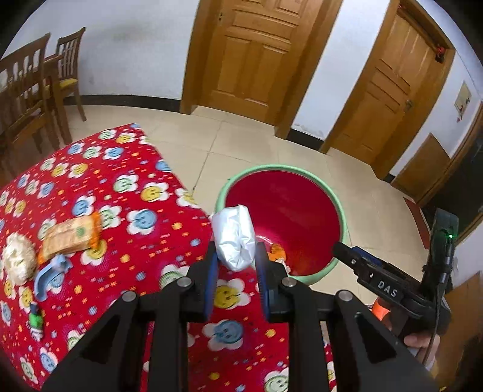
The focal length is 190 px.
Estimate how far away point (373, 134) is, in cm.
153.0
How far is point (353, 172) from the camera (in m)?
1.581
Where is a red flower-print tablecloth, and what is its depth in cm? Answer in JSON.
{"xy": [127, 181], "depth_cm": 23.5}
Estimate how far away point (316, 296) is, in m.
0.068
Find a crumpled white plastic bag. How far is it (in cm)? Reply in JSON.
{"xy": [234, 237], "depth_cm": 9.7}
